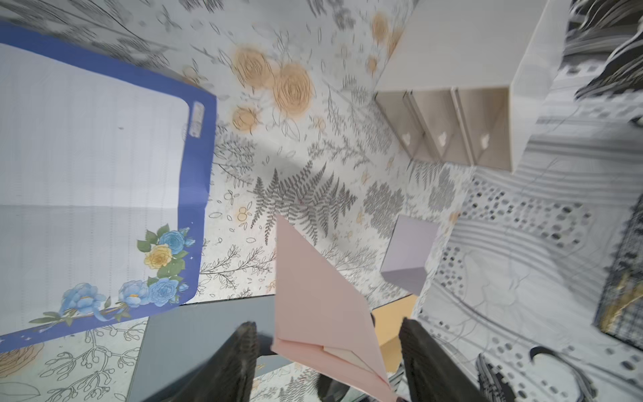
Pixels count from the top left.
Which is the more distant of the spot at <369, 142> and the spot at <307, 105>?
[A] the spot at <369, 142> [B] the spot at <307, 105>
A
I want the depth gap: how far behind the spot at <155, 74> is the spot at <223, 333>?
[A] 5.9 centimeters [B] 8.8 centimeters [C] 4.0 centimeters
B
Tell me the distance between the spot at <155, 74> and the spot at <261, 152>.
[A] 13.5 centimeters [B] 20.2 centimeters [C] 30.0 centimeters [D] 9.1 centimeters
D
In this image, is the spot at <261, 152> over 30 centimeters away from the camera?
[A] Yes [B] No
B
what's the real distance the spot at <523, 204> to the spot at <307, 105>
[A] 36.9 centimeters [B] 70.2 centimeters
B
